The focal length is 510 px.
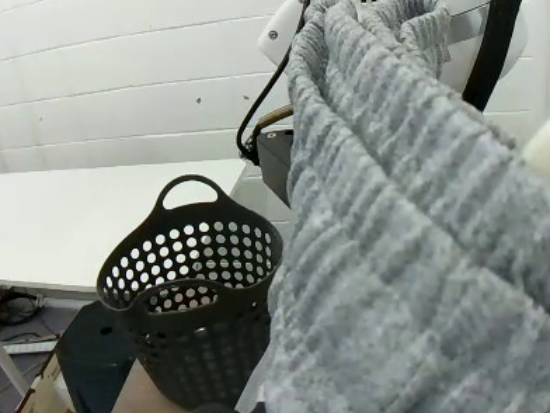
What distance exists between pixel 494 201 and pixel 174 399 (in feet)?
2.147

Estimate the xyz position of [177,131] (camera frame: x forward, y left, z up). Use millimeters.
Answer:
(1749, 344, 262)

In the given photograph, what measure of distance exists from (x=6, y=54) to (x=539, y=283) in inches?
81.05

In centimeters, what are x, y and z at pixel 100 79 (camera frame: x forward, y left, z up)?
(170.9, 63.0, 45.1)

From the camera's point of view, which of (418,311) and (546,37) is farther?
(546,37)

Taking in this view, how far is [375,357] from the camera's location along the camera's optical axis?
0.076 m

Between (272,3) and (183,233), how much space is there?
3.438 feet

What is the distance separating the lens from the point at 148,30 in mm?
1614

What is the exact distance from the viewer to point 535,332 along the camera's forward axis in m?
0.063

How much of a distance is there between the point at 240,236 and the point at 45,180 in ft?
3.106

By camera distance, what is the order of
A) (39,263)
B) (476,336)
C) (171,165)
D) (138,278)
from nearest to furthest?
(476,336) → (138,278) → (39,263) → (171,165)

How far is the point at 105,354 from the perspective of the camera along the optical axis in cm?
114.4

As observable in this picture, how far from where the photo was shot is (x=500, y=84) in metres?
1.506

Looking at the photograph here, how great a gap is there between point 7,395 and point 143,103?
1.349 meters

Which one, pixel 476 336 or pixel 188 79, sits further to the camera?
pixel 188 79

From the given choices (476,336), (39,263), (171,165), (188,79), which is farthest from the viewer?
(188,79)

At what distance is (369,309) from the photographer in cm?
7.8

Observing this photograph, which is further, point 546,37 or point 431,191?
point 546,37

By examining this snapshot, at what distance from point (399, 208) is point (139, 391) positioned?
0.695 m

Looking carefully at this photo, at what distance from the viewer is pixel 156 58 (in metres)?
1.652

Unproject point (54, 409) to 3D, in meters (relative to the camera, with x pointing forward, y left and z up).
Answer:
(1.601, 0.789, -0.732)

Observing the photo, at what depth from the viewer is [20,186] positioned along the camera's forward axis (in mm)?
1416

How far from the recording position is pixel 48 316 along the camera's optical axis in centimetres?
224.6
